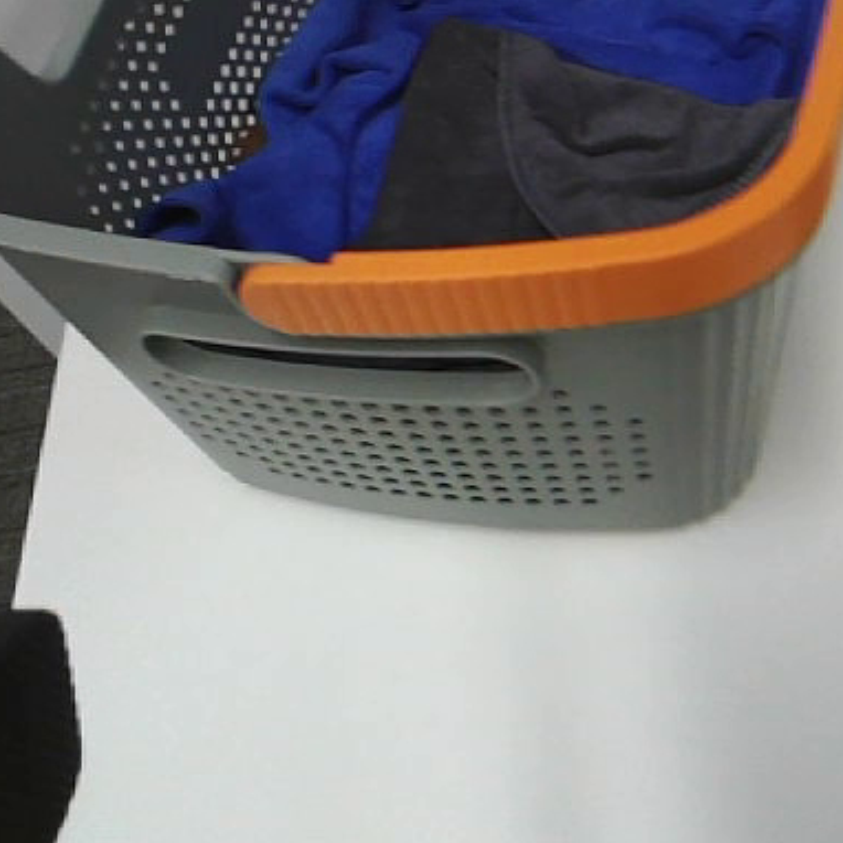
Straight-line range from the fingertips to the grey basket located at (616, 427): 217 millimeters.
